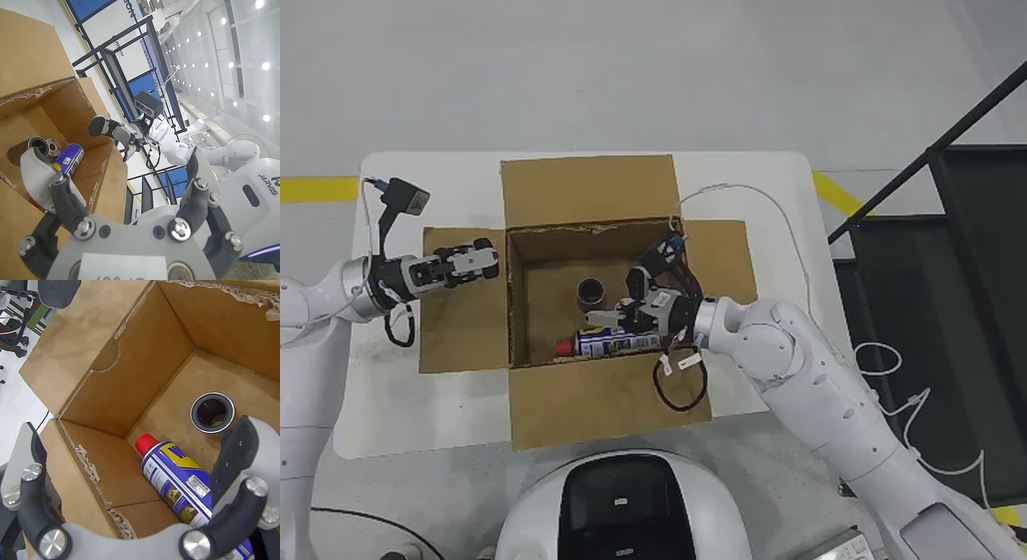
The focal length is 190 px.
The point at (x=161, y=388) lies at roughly 13.8 inches from the camera.
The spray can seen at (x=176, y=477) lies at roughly 9.3 inches from the camera.
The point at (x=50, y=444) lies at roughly 9.5 inches from the camera.
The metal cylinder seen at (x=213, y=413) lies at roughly 10.3 inches from the camera.
